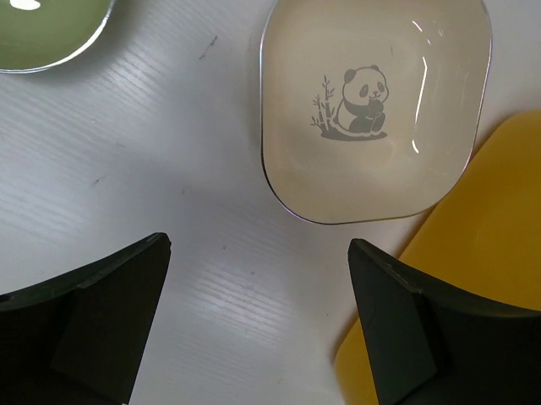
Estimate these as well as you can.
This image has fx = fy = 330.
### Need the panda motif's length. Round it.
Maybe 4 cm.

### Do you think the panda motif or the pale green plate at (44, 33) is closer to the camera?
Going with the pale green plate.

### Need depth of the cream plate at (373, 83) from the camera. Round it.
The depth is 22 cm.

